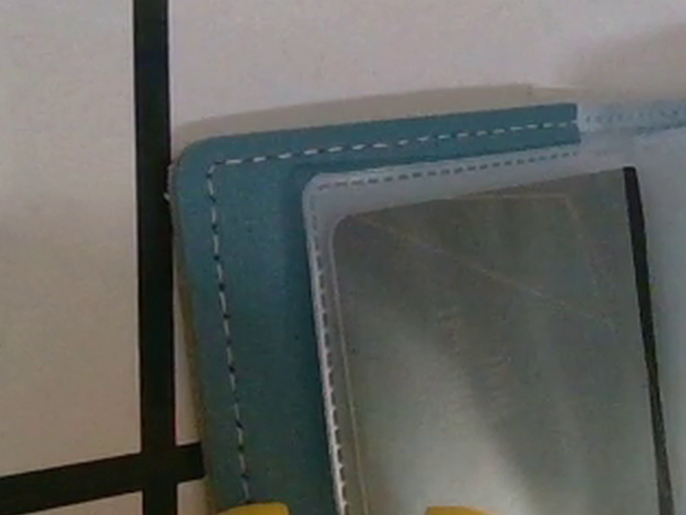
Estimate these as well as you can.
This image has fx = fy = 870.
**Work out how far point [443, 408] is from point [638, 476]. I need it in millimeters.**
41 millimeters

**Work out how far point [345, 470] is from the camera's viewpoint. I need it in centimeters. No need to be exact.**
10 centimeters

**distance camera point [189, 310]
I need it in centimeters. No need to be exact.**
9 centimeters

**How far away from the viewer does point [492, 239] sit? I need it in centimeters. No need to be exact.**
11 centimeters

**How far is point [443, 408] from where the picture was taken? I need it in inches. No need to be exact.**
4 inches

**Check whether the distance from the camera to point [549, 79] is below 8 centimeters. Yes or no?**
no

